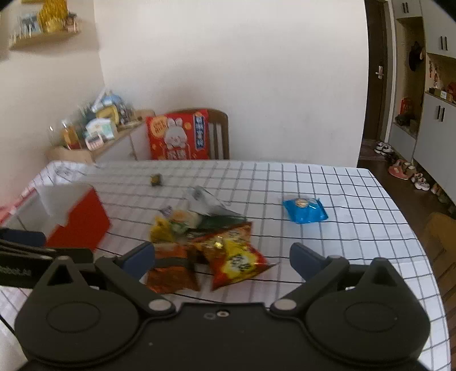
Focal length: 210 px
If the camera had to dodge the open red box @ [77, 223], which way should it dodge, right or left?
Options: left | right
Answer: right
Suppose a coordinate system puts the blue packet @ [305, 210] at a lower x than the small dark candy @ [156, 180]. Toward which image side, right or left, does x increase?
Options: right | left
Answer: left
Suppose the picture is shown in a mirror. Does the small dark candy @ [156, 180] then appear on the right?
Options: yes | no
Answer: yes
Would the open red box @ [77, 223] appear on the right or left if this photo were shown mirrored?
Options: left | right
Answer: right
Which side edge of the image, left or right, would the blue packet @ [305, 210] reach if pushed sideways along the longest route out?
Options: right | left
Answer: left
